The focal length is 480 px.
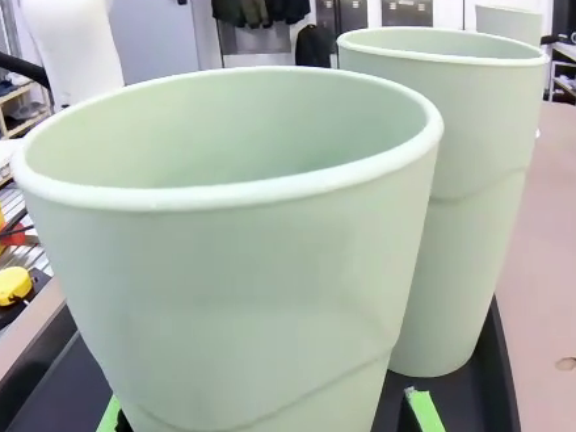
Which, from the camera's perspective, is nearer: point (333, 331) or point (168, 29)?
point (333, 331)

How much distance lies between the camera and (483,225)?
0.572 feet

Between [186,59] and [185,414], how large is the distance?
4.03 meters

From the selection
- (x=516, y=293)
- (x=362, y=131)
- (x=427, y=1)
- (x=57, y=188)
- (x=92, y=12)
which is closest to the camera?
(x=57, y=188)

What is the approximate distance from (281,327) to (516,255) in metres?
0.31

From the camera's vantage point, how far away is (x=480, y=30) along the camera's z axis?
0.52 metres

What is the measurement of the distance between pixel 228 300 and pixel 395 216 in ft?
0.09

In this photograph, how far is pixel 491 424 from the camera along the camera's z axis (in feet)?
0.63

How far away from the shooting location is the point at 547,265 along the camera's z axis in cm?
30.8

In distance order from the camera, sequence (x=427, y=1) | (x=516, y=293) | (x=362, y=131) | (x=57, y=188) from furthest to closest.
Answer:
1. (x=427, y=1)
2. (x=516, y=293)
3. (x=362, y=131)
4. (x=57, y=188)

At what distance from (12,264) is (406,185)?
0.69 metres

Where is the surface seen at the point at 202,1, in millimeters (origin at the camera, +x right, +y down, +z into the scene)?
(-682, -1809, 3682)

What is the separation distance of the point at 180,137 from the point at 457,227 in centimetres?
10.9

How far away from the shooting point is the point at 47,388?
0.23m

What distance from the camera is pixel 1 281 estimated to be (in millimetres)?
519

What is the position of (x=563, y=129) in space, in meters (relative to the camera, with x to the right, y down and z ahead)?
(0.378, -0.127, 0.574)

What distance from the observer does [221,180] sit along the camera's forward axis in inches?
4.95

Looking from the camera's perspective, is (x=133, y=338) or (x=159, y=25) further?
(x=159, y=25)

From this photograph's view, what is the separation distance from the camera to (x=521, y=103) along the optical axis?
15.0 cm

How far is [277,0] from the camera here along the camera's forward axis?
3460mm

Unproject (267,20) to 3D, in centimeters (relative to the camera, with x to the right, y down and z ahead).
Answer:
(-14.8, -156.5, 358.5)

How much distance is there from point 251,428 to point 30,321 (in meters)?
0.26

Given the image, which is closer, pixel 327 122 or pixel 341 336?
pixel 341 336
